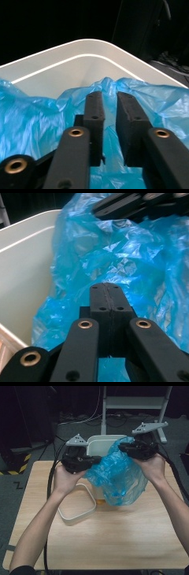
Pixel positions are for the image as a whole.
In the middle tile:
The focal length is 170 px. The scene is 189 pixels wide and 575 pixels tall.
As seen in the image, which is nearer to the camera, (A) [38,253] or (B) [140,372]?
(B) [140,372]

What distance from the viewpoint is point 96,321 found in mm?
71

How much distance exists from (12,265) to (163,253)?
0.575ft

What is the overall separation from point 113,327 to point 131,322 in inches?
0.41

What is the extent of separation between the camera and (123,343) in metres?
0.082

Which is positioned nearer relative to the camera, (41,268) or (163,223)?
(163,223)

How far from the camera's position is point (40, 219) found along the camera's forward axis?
8.84 inches

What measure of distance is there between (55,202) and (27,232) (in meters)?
1.305

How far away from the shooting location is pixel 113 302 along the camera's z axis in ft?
0.283

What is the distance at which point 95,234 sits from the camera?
0.160 meters

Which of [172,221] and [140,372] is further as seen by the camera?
[172,221]

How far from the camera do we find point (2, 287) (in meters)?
0.211

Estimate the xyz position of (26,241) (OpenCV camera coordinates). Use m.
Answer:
(-0.088, -0.060, 0.217)

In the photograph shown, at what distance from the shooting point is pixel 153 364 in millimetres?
52

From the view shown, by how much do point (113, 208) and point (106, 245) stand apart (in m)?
0.031

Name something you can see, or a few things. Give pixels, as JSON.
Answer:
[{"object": "bag", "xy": [156, 264]}]

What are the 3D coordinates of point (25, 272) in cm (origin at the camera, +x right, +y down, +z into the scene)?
(-9.6, -2.0, 23.3)

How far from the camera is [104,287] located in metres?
0.105
